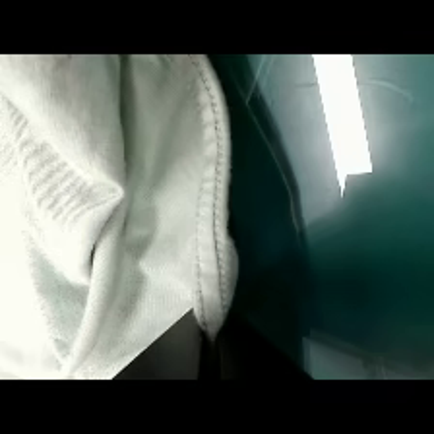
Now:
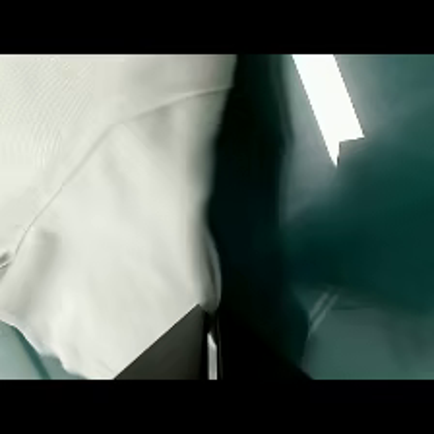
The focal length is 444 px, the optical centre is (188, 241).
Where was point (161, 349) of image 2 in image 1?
on the gripper
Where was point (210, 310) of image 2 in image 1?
on the gripper
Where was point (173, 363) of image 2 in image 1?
on the gripper
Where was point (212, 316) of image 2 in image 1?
on the gripper
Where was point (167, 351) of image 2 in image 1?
on the gripper
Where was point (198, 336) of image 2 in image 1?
on the gripper
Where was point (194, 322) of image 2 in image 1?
on the gripper
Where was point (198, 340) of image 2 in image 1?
on the gripper
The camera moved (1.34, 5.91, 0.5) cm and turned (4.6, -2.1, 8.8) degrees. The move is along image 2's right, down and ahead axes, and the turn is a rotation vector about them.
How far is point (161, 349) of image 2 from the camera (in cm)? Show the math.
Match in image 1: it moves with the camera, so can't triangulate
Depth ~ 12.3 cm
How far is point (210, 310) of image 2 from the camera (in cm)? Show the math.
Match in image 1: it moves with the camera, so can't triangulate
Depth ~ 15.5 cm
